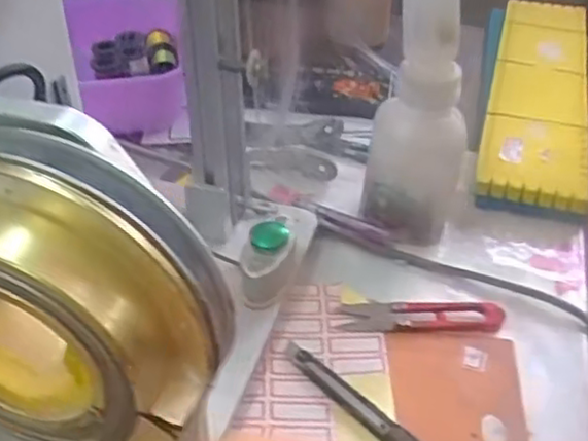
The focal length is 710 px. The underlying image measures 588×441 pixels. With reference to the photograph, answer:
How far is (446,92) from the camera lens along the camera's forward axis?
1.389 ft

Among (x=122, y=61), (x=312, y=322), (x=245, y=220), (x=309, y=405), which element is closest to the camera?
(x=309, y=405)

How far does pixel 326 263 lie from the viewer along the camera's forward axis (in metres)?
0.47

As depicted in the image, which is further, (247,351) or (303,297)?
(303,297)

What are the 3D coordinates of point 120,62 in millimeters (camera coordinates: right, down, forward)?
(-148, -136, 604)

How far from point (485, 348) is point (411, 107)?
0.15 meters

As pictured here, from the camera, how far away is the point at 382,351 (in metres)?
0.41

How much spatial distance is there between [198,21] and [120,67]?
254mm

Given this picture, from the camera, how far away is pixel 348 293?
1.458ft

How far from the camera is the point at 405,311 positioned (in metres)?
0.43

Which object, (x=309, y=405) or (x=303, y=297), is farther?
(x=303, y=297)

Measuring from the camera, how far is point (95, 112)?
1.828 ft

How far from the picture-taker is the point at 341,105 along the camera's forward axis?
61.3 cm

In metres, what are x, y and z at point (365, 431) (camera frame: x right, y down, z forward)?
(0.037, 0.109, 0.372)

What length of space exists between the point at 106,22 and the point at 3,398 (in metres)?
0.48

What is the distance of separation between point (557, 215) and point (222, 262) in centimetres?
24.5

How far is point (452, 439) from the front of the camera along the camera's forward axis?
14.49 inches

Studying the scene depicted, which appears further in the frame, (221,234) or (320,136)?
(320,136)

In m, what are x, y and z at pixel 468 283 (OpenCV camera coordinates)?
(0.112, 0.040, 0.455)

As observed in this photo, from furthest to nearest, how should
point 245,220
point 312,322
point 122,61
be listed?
point 122,61 > point 245,220 > point 312,322

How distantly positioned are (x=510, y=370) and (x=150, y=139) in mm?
333

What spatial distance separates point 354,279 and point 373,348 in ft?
0.21

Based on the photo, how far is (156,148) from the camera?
573mm
